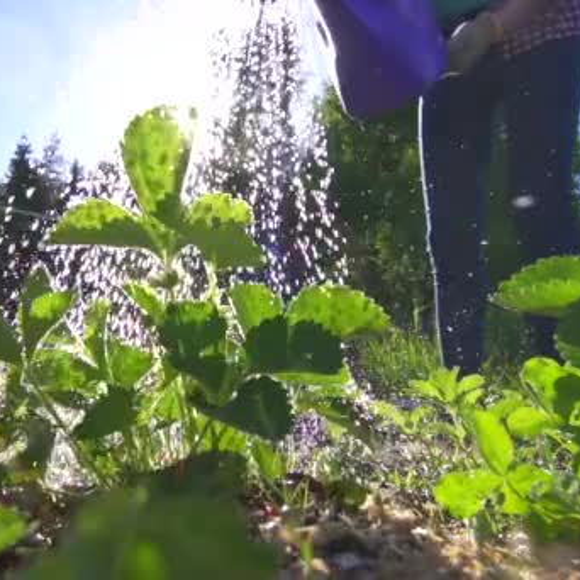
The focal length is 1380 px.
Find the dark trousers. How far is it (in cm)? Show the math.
Position in the image: (529, 178)
Endpoints: (458, 365), (533, 50)
Apparent size = √((533 - 458)² + (365 - 50)²) = 324 px
True size ≈ 85.0 cm
Distance = focal length · true size / apparent size = 1380 · 85.0 / 324 = 362.0 cm
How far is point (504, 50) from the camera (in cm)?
363.2
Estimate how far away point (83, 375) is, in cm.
205.4
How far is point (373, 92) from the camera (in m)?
3.486
